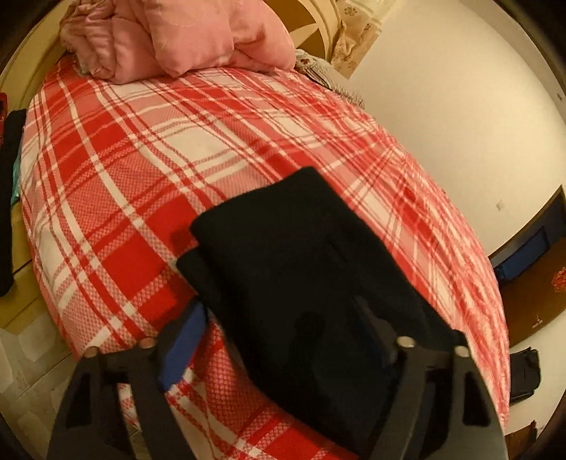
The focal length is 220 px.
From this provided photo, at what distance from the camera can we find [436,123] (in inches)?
54.79

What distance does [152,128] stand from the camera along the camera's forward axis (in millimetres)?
160

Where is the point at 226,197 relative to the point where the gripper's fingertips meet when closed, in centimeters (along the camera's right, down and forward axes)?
(-3.7, -6.7, 2.4)

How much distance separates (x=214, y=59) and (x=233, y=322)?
40.9cm

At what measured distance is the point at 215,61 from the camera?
0.917ft

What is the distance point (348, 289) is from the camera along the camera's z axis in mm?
132

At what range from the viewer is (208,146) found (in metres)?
0.173

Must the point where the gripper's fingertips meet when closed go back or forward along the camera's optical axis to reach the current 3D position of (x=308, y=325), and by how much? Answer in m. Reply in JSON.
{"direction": "back", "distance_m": 0.020}

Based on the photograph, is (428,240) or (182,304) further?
(428,240)

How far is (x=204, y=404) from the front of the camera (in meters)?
0.086

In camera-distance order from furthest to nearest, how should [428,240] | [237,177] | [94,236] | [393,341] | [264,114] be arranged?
[428,240] → [264,114] → [237,177] → [94,236] → [393,341]

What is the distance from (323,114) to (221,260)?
449mm

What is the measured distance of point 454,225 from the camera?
0.639 meters

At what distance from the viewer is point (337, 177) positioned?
25.1cm

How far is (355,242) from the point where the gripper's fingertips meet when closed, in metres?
0.069

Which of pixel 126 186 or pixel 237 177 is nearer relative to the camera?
pixel 126 186

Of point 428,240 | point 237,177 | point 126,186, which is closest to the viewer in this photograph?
point 126,186

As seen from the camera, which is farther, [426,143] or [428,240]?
[426,143]

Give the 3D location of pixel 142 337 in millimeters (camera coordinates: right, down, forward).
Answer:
(-74, 53, 94)

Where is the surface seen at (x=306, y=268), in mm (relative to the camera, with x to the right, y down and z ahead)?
(18, 16, 127)

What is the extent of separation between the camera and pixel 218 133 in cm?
18.9

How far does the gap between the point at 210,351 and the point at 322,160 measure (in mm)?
242

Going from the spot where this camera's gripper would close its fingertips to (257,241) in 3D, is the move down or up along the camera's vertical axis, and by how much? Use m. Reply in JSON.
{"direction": "up", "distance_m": 0.035}

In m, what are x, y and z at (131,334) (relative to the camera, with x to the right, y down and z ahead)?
(-0.081, 0.052, 0.092)

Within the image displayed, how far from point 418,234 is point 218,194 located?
0.313m

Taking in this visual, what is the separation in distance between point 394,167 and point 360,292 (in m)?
0.472

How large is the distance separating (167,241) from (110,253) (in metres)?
0.040
